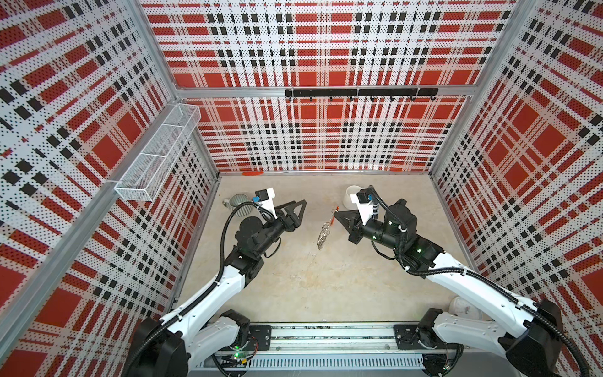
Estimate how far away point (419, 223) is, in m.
1.031
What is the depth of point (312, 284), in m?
0.864
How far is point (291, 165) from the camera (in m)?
1.291
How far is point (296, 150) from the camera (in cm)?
120.7
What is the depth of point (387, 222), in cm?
54.8
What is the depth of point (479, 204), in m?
0.935
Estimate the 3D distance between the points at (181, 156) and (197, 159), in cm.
12.2
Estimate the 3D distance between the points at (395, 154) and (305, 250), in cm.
69.6
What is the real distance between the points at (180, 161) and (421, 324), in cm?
107.5
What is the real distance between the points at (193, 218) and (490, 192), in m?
1.254
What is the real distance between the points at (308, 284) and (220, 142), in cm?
79.3
